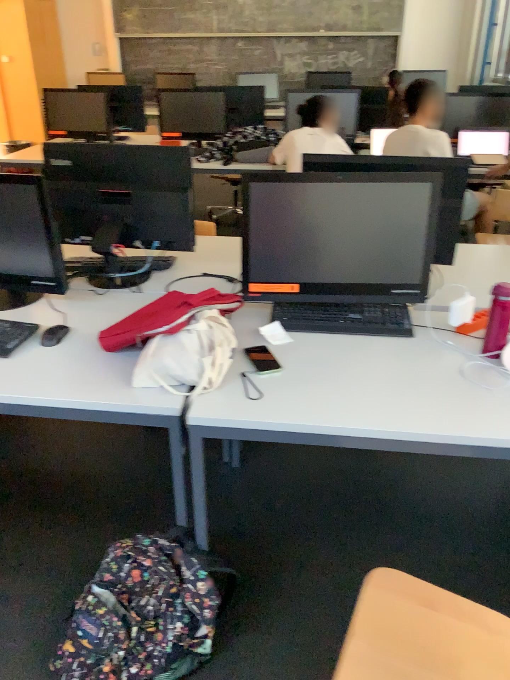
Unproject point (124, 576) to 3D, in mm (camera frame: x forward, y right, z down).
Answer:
(1616, -369, 698)

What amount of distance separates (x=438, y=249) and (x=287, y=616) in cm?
141

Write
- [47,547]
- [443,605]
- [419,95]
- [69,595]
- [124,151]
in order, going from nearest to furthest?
[443,605] → [69,595] → [47,547] → [124,151] → [419,95]

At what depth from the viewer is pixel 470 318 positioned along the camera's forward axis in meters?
1.87

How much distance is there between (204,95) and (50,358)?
11.6 feet

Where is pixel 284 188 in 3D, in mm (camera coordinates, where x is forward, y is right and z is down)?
(1682, 90, -429)

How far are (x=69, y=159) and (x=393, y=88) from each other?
234cm

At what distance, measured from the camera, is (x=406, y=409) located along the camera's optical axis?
1416 mm

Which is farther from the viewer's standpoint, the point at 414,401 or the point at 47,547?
the point at 47,547

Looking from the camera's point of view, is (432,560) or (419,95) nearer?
(432,560)

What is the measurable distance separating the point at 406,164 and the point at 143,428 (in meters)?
1.42

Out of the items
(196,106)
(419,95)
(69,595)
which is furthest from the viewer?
(196,106)

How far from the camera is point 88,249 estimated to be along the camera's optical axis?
7.20 ft

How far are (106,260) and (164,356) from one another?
0.79 meters

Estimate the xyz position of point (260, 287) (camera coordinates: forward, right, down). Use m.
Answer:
(1.73, 0.02, -0.14)

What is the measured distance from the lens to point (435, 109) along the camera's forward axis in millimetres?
3738

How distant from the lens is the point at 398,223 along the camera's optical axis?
5.59ft

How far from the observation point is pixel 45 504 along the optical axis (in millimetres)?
2113

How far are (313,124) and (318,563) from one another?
2898mm

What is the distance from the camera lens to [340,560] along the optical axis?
1.87 m

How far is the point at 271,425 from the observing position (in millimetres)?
1366

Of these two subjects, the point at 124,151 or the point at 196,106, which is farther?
the point at 196,106

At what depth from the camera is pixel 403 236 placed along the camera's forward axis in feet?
5.64
